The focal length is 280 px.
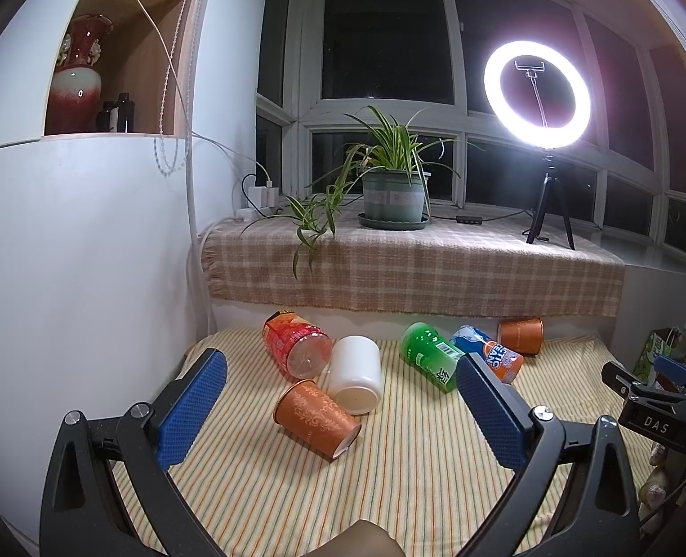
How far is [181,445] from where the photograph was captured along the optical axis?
6.5cm

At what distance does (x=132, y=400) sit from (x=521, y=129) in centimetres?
90.0

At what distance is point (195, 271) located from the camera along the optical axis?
50.6 cm

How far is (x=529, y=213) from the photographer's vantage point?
1.097 m

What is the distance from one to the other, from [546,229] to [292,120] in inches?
41.12

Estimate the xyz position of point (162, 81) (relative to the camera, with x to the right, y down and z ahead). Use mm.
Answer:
(-360, -395, 357)

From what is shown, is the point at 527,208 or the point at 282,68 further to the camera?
the point at 527,208

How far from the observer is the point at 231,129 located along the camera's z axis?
0.563 m

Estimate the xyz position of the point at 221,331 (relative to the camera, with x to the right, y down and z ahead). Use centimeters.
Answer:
(-25.3, 11.1, 53.0)

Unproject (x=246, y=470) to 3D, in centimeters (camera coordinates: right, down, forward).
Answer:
(-10.9, 22.0, 24.7)

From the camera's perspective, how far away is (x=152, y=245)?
1.259 ft

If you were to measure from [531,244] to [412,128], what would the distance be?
815 mm

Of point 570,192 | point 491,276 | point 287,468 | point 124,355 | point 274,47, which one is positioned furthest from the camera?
point 570,192

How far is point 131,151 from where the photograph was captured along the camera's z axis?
0.975 feet

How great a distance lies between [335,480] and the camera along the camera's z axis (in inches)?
9.64

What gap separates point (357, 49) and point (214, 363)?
54.00 inches

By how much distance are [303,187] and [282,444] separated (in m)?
1.069

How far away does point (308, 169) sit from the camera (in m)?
1.145

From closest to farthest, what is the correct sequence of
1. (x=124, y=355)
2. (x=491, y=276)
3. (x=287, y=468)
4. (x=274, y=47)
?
(x=287, y=468), (x=124, y=355), (x=491, y=276), (x=274, y=47)

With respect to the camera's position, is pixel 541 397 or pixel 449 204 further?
pixel 449 204

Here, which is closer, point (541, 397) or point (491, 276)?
point (541, 397)

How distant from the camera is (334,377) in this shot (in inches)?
13.42

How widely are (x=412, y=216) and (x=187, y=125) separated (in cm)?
48.8
